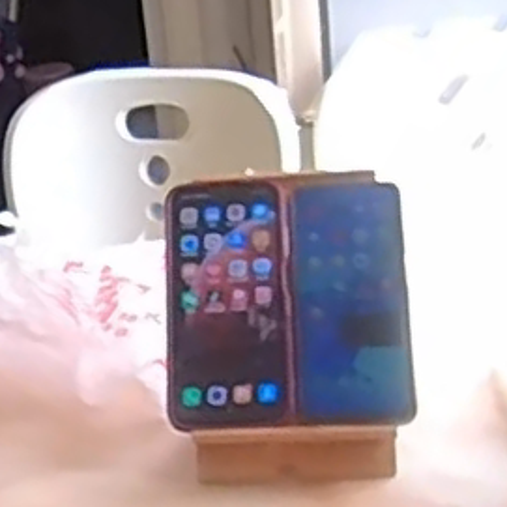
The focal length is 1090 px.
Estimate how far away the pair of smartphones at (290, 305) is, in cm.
69.9
